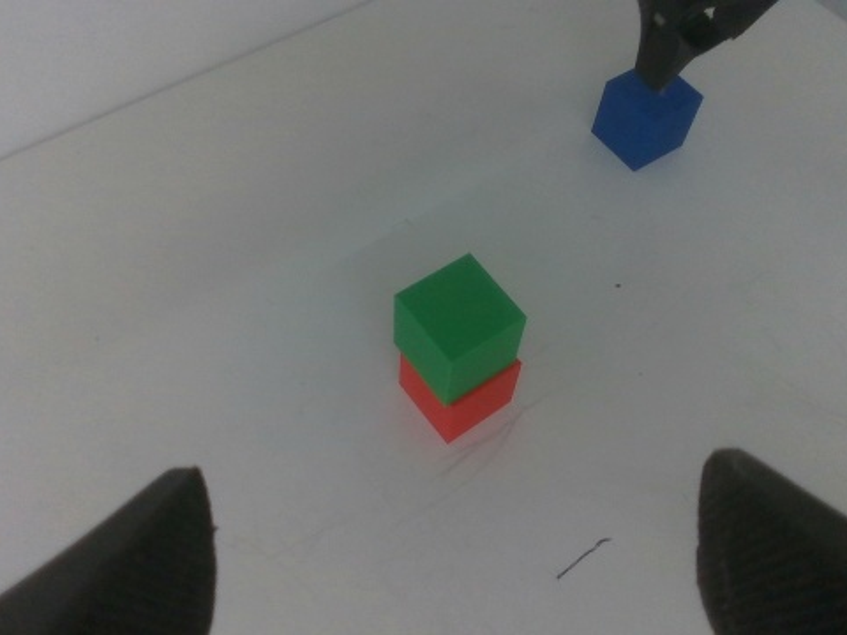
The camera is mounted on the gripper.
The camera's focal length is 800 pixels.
With axes x right, y down, z forward, give the vector in meters that goes from the camera to the small dark scratch. (0.076, 0.139, 0.448)
